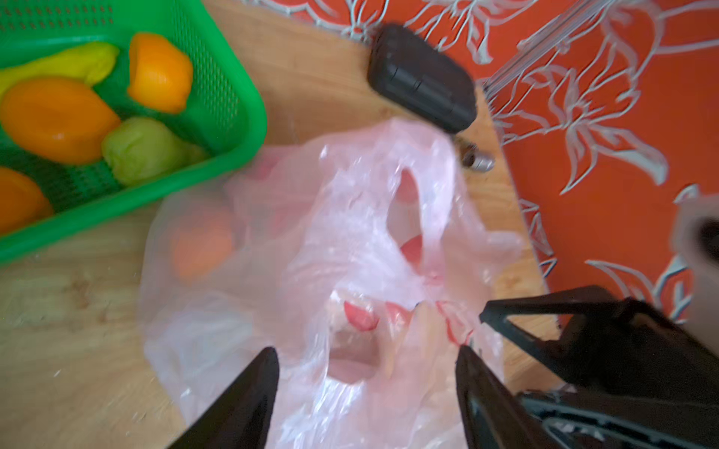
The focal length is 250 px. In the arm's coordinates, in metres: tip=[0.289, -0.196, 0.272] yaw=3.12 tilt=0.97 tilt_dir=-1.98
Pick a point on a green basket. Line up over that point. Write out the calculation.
Green basket: pixel (223, 119)
Going straight down, the gripper lands at: (260, 341)
Error right in the picture ≈ -0.084 m
Error up in the picture ≈ 0.235 m
Picture right, in the arm's axes = (cos(yaw), sin(yaw)) = (cos(3.12), sin(3.12)) = (-1.000, 0.022)
Picture up, in the arm's axes = (-sin(yaw), cos(yaw)) = (-0.022, -1.000)
Move = error right * picture right + error up * picture up = -0.084 * (-1.000, 0.022) + 0.235 * (-0.022, -1.000) = (0.079, -0.237) m
Goal = tip + move = (0.289, -0.196) + (0.079, -0.237) = (0.368, -0.433) m
Length of the move = sqrt(0.079^2 + (-0.237)^2) = 0.250 m
Lined up to begin with (within 0.02 m)? 0.250 >= 0.02, so no
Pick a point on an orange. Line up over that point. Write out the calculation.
Orange: pixel (161, 67)
Going straight down, the gripper lands at: (260, 341)
Error right in the picture ≈ -0.145 m
Error up in the picture ≈ 0.249 m
Picture right, in the arm's axes = (cos(yaw), sin(yaw)) = (cos(3.12), sin(3.12)) = (-1.000, 0.022)
Picture up, in the arm's axes = (-sin(yaw), cos(yaw)) = (-0.022, -1.000)
Move = error right * picture right + error up * picture up = -0.145 * (-1.000, 0.022) + 0.249 * (-0.022, -1.000) = (0.140, -0.252) m
Goal = tip + move = (0.289, -0.196) + (0.140, -0.252) = (0.429, -0.448) m
Length of the move = sqrt(0.140^2 + (-0.252)^2) = 0.288 m
Lined up to begin with (within 0.02 m)? 0.288 >= 0.02, so no
